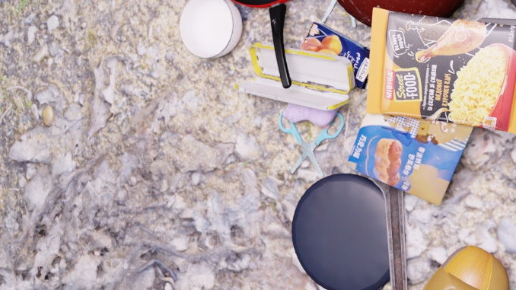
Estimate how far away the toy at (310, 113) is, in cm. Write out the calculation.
Endpoints: (283, 112), (334, 119)
Real span: about 8.5 cm
Span in the image = sqrt((334 - 283)^2 + (119 - 112)^2) = 51 px
Focal length: about 700 px
Distance = focal length * real span / span in the image = 700 * 8.5 / 51 = 116.7 cm
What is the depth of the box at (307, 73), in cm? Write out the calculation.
Endpoints: (251, 62), (354, 84)
Real span: about 17.2 cm
Span in the image = sqrt((354 - 251)^2 + (84 - 62)^2) = 105 px
Distance = focal length * real span / span in the image = 700 * 17.2 / 105 = 114.7 cm
